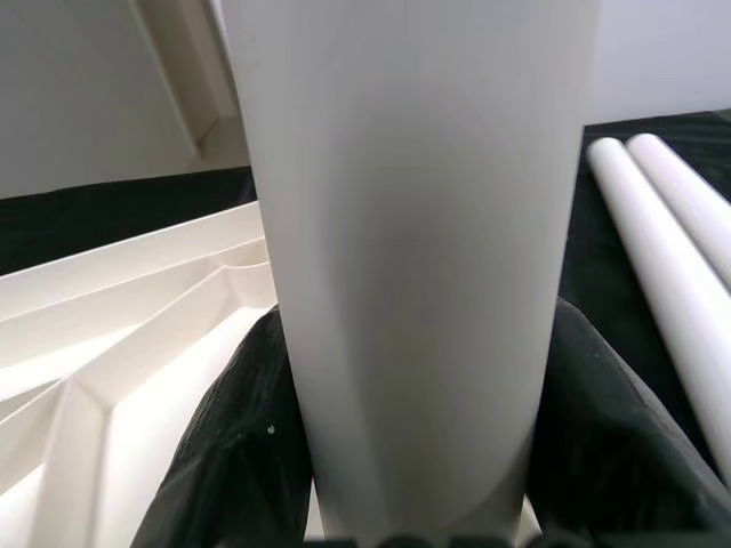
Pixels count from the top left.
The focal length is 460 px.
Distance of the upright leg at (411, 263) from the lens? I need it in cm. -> Somewhere near 5.3cm.
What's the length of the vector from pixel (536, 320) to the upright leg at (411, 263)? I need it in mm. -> Estimated: 18mm.
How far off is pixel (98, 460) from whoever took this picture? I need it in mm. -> Roughly 228mm from the viewpoint.
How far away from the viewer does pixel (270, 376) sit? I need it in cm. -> Roughly 6.3cm from the viewpoint.
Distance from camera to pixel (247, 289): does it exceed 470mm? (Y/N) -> N.
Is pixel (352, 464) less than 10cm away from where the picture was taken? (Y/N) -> Y.
